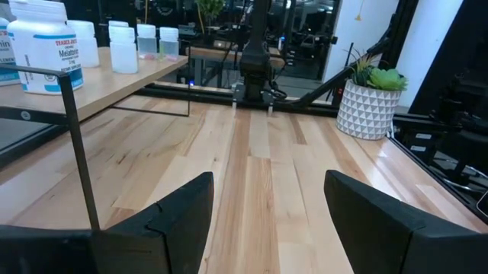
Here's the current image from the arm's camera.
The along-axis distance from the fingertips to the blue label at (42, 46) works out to 141 mm.
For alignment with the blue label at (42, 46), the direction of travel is left.
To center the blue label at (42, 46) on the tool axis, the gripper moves 197 mm to the left and 59 mm up.
